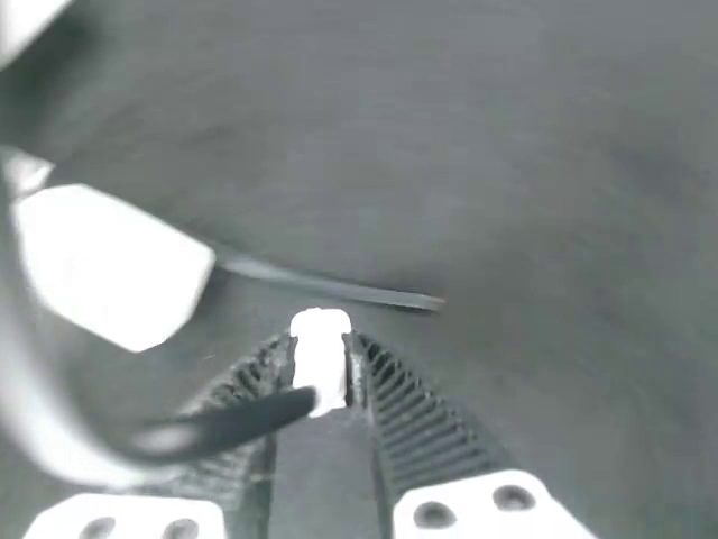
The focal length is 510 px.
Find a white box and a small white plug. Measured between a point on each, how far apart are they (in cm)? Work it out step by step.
White box: pixel (106, 264), depth ~ 14.2 cm
Small white plug: pixel (319, 331), depth ~ 12.5 cm
Difference across the image ~ 6.3 cm
Depth difference = 14.2 - 12.5 = 1.7 cm
Distance = sqrt(difference across the image**2 + depth difference**2) = sqrt(6.3**2 + 1.7**2) = 6.5 cm
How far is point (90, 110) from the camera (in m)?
0.161
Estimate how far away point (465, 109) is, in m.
0.173
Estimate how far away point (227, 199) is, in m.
0.167
